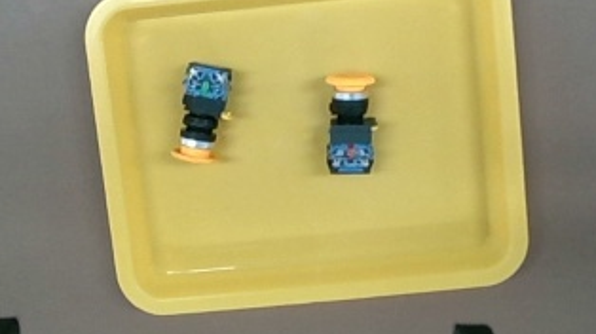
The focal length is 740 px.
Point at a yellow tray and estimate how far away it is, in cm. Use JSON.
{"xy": [257, 228], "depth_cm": 61.6}
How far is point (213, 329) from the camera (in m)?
0.626
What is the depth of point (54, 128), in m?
0.614
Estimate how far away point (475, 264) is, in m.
0.593
